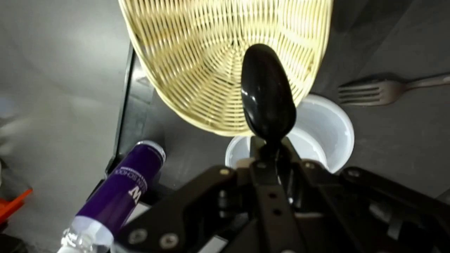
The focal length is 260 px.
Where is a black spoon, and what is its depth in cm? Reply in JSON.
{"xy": [267, 93], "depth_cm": 14.7}
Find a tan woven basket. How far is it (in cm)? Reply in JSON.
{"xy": [211, 70], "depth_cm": 27.8}
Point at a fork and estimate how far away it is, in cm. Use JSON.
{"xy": [385, 92], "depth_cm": 25.0}
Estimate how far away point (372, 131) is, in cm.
27.8
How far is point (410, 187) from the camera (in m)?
0.302
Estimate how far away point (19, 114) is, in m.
1.611
